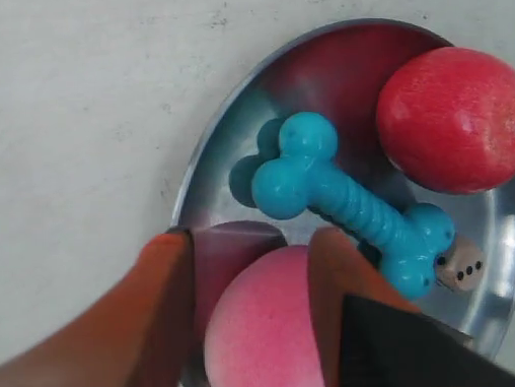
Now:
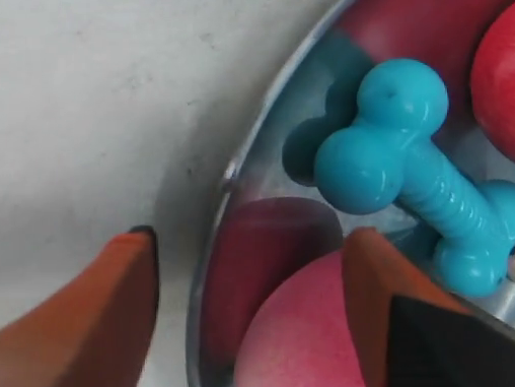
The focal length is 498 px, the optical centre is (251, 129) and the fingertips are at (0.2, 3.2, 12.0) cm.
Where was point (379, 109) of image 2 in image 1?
[286, 144]
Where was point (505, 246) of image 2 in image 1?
[426, 254]
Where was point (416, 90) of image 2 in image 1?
[310, 130]
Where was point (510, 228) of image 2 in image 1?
[428, 239]
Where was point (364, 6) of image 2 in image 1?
[272, 80]
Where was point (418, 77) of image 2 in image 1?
[311, 121]
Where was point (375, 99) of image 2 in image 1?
[283, 138]
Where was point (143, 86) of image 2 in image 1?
[127, 138]
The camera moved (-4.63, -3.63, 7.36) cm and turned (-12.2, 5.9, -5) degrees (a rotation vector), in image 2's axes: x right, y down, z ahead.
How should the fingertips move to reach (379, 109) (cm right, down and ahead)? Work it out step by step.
Same point in image 1: (286, 144)
Lens distortion: small
Corrected for the turn = (286, 144) rotated by (12.2, -5.9, 5) degrees = (238, 38)
Disparity in x = 238 - 379 = -141 px
Pixels from centre = 238 - 251 = -13 px
Depth = (focal length * move right - pixels from centre * move ahead) / disparity = (498 * (-4.63) - (-13) * 7.36) / (-141) = (-2305.74 - (-95.68)) / (-141) = -2210.06 / (-141) = 15.7 cm
Right of the camera = (x - centre x) * depth / focal length = (379 - 251) * 15.7 / 498 = 4.0 cm
Down from the camera = (y - centre y) * depth / focal length = (109 - 129) * 15.7 / 498 = -0.6 cm
Offset = (right, down, depth) - fingertips = (4.0, -0.6, 15.7) - (0.2, 3.2, 12.0) = (3.8, -3.8, 3.7) cm
If I closed now, would that point be between the fingertips? no
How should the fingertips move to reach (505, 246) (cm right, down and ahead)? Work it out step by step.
Same point in image 1: (426, 254)
Lens distortion: small
Corrected for the turn = (426, 254) rotated by (12.2, -5.9, 5) degrees = (359, 155)
Disparity in x = 359 - 505 = -146 px
Pixels from centre = 359 - 251 = 108 px
Depth = (focal length * move right - pixels from centre * move ahead) / disparity = (498 * (-4.63) - 108 * 7.36) / (-146) = (-2305.74 - 794.88) / (-146) = -3100.62 / (-146) = 21.2 cm
Right of the camera = (x - centre x) * depth / focal length = (505 - 251) * 21.2 / 498 = 10.8 cm
Down from the camera = (y - centre y) * depth / focal length = (246 - 129) * 21.2 / 498 = 5.0 cm
Offset = (right, down, depth) - fingertips = (10.8, 5.0, 21.2) - (0.2, 3.2, 12.0) = (10.6, 1.8, 9.2) cm
If I closed now, would that point be between the fingertips? no
